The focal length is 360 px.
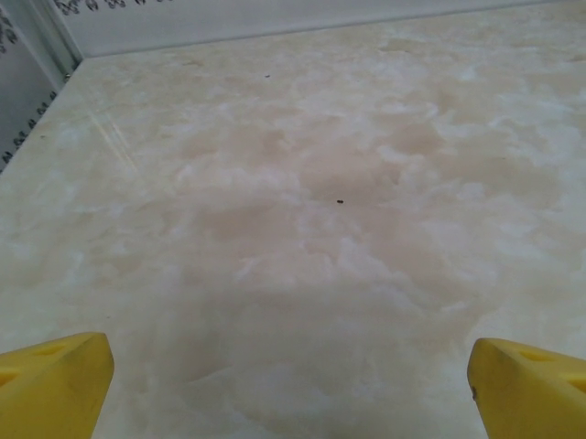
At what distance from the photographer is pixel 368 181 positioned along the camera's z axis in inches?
9.86

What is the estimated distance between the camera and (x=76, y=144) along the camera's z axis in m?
0.33

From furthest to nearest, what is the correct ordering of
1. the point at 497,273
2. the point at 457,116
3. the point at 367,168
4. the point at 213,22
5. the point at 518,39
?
1. the point at 213,22
2. the point at 518,39
3. the point at 457,116
4. the point at 367,168
5. the point at 497,273

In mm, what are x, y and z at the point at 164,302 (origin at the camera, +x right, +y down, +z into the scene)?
(-72, 47, 212)

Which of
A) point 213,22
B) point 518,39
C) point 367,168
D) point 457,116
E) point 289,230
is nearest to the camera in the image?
point 289,230

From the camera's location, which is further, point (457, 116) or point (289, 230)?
point (457, 116)

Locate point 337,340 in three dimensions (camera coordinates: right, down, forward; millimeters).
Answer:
(26, 61, 185)

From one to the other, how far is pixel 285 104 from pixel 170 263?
0.577ft

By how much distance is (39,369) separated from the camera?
7.2 centimetres

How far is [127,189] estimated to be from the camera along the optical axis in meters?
0.28

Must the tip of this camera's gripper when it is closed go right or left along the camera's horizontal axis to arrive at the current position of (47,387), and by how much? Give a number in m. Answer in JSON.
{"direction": "left", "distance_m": 0.049}

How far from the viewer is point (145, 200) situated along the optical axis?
268 millimetres

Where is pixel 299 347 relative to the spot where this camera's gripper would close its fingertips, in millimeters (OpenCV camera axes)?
(6, 31, 92)

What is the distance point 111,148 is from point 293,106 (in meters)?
0.16

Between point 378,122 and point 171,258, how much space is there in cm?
19.0

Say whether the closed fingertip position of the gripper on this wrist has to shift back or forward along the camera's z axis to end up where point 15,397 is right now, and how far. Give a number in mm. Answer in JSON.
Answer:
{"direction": "back", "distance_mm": 30}

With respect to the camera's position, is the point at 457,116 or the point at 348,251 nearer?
the point at 348,251

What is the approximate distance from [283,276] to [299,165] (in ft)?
0.31

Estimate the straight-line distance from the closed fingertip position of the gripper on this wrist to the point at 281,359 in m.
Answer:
0.10

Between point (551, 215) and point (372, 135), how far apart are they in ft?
0.43

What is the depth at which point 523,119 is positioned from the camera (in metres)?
0.27

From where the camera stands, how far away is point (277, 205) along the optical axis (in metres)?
0.25

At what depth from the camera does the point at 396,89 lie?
1.031 ft

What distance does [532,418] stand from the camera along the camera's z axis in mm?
71

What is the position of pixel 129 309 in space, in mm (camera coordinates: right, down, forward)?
(-93, 52, 212)

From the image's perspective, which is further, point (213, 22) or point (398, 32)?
point (213, 22)

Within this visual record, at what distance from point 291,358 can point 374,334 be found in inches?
1.76
